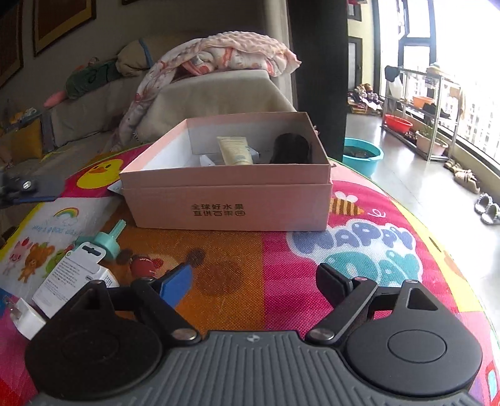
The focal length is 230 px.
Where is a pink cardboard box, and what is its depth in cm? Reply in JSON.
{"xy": [167, 189], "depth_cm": 19.9}
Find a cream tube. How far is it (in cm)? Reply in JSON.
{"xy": [233, 147], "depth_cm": 31.2}
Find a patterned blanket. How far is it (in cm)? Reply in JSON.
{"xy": [254, 281], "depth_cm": 17.3}
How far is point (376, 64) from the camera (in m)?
2.620
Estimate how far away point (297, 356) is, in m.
0.049
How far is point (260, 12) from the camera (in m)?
0.580
